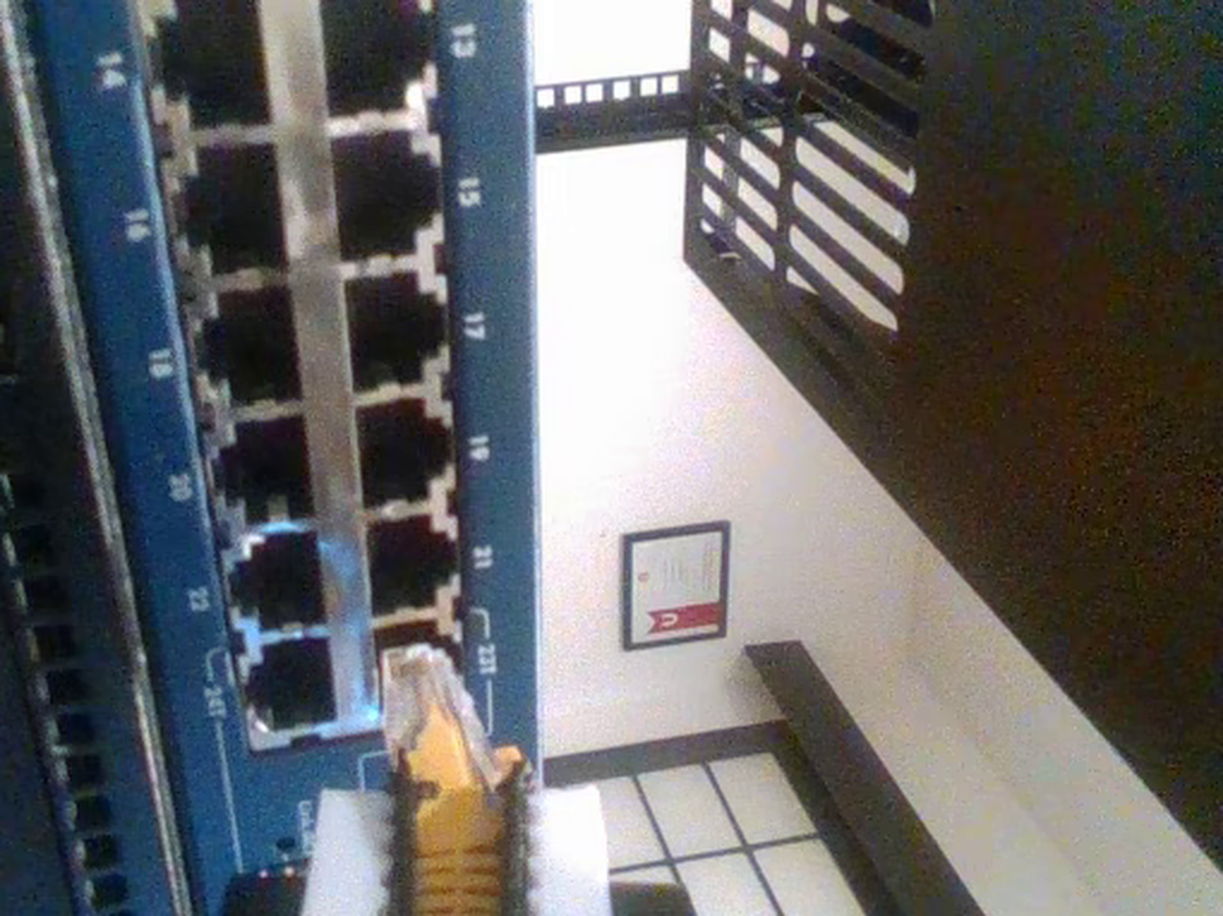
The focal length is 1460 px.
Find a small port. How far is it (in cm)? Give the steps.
Position in the image: (389, 183)
Endpoints: (382, 135), (393, 252)
Size in the image = √((393 - 382)² + (252 - 135)²) = 118 px
True size ≈ 1.1 cm
Distance from the camera = focal length × true size / size in the image = 1460 × 1.1 / 118 = 13.6 cm
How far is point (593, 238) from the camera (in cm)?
277.4
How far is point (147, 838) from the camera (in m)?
0.163
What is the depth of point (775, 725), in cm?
329.9
